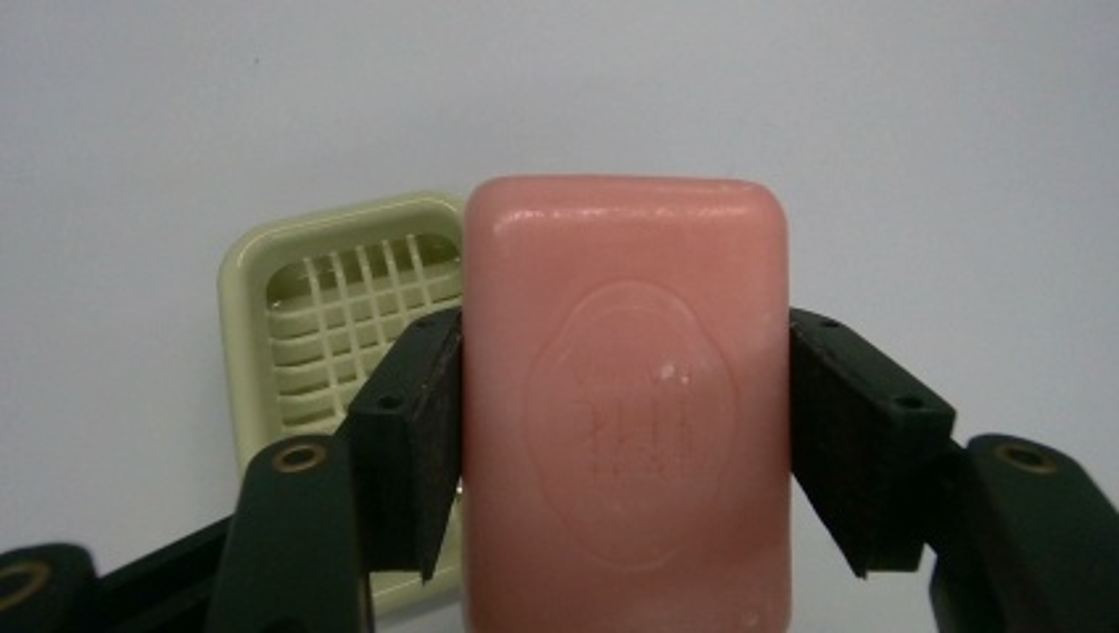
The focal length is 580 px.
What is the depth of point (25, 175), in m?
0.21
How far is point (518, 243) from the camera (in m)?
0.08
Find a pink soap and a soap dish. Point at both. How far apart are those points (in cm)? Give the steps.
Pink soap: pixel (626, 294), depth ≈ 8.3 cm
Soap dish: pixel (336, 272), depth ≈ 19.2 cm
Offset across the image ≈ 8.5 cm
Depth offset = 19.2 - 8.3 = 10.9 cm
Distance = sqrt(offset across the image^2 + depth offset^2) = sqrt(8.5^2 + 10.9^2) = 13.8 cm
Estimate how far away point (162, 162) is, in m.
0.22
